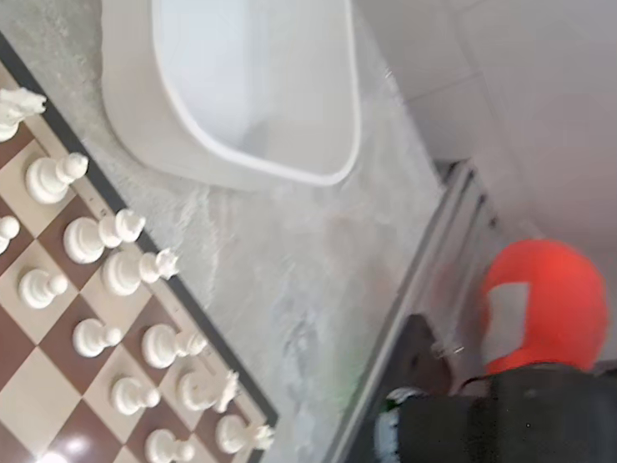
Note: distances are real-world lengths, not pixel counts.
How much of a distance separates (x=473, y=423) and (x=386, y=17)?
1.276ft

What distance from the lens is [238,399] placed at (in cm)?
31.8

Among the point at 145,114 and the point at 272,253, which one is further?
the point at 272,253

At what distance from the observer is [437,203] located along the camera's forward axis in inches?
23.73

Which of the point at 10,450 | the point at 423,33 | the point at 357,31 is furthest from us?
the point at 423,33

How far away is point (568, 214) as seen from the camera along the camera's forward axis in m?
0.677

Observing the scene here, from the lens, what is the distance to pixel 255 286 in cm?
36.5

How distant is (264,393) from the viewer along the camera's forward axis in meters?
0.339

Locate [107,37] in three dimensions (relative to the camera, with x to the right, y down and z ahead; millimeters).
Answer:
(-107, -97, 282)

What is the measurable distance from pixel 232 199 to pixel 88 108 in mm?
112

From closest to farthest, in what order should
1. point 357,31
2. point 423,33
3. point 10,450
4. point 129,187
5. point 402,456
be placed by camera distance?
1. point 10,450
2. point 129,187
3. point 402,456
4. point 357,31
5. point 423,33

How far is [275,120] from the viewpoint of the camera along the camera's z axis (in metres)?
0.400

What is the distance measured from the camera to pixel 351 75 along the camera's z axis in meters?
0.374

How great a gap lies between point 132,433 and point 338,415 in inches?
7.48

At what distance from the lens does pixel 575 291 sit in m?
0.557

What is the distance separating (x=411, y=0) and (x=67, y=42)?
40.9 centimetres

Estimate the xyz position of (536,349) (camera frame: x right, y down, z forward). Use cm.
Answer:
(18.2, 9.4, 54.3)

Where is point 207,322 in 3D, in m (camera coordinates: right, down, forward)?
(-0.058, 0.048, 0.308)

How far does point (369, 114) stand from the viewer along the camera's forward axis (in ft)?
1.719

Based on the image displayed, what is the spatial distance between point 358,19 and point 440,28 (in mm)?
101

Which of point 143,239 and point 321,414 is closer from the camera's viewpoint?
point 143,239

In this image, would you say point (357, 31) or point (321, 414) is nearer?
point (321, 414)

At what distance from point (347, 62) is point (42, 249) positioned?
9.00 inches
